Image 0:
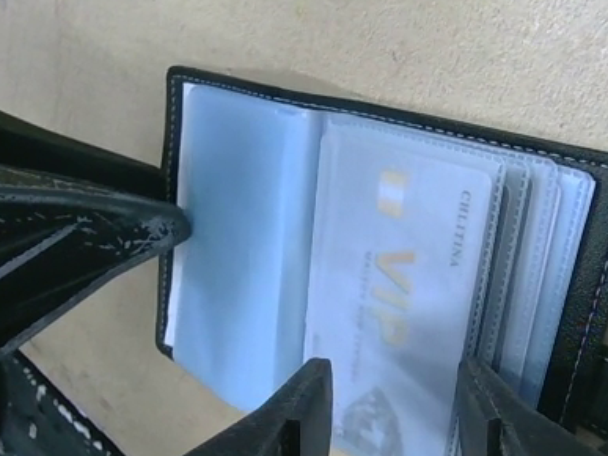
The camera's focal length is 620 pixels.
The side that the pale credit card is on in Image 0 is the right.
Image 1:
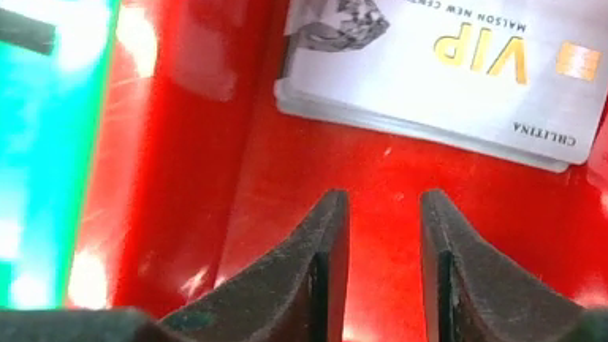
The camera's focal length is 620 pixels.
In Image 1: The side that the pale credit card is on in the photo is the right.
